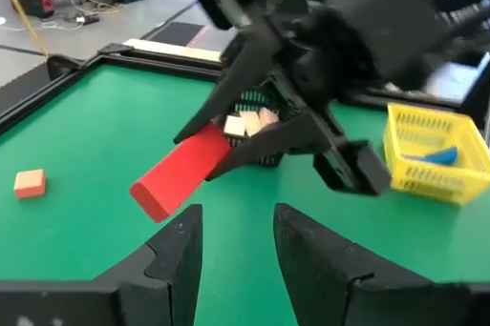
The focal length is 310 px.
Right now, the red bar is 6.5 centimeters from the gripper tips.
